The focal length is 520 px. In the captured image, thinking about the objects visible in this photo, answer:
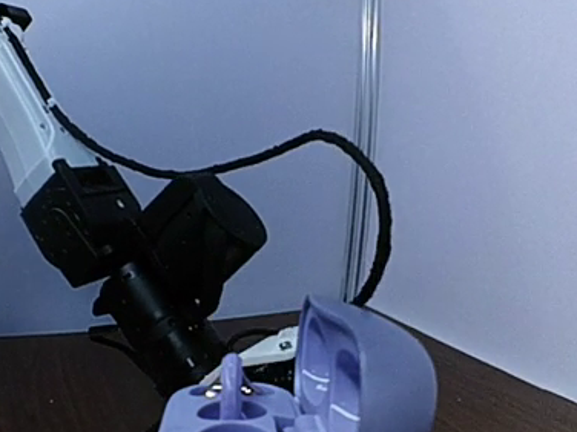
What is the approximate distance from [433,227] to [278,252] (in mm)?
287

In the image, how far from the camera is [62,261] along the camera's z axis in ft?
1.112

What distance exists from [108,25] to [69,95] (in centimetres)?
12.6

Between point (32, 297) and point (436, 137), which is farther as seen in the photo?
point (436, 137)

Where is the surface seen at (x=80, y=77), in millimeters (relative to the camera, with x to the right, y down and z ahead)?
(-312, -211, 724)

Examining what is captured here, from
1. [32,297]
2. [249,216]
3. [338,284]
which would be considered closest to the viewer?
[249,216]

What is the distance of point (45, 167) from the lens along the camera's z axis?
34.2 cm

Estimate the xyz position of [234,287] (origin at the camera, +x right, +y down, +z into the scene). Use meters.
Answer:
(-0.097, 0.129, 0.929)

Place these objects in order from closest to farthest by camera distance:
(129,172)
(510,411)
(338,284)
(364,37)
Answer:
(510,411) < (129,172) < (364,37) < (338,284)

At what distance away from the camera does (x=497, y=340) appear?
2.498 feet

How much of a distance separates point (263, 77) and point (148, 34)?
8.59 inches

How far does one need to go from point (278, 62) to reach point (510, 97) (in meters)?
0.404

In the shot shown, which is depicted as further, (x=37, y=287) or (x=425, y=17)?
(x=425, y=17)

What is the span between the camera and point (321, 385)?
9.6 cm

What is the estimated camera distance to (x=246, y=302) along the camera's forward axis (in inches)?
37.02

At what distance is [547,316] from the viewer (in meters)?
0.687

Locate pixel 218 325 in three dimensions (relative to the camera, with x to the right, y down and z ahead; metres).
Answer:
(-0.113, 0.181, 0.840)

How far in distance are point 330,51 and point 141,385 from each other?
68.1 centimetres

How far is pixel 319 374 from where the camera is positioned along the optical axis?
0.321ft

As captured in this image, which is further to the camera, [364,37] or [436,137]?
[364,37]

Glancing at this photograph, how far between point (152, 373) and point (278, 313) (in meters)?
0.664

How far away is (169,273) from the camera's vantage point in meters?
0.327

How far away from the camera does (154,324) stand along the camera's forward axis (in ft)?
1.084
